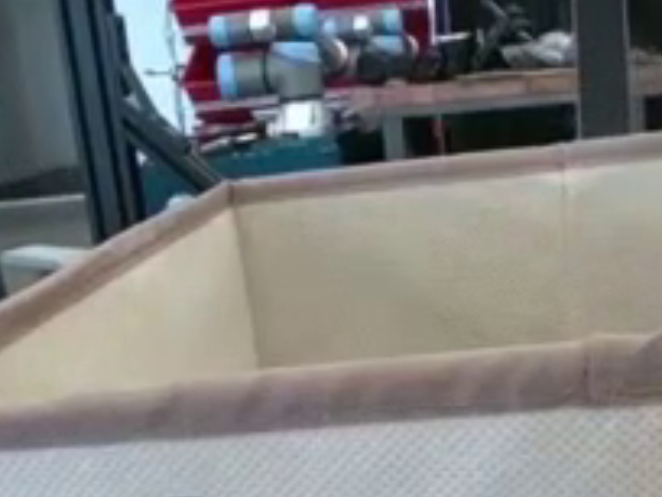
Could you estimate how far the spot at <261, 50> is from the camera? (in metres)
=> 2.934 m
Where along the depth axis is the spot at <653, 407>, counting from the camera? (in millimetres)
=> 164 mm
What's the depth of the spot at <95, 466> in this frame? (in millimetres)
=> 179 mm
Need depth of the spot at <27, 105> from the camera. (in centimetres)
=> 484.5 cm
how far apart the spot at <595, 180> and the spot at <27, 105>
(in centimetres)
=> 472.3 cm
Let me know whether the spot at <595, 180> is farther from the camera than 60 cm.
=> no
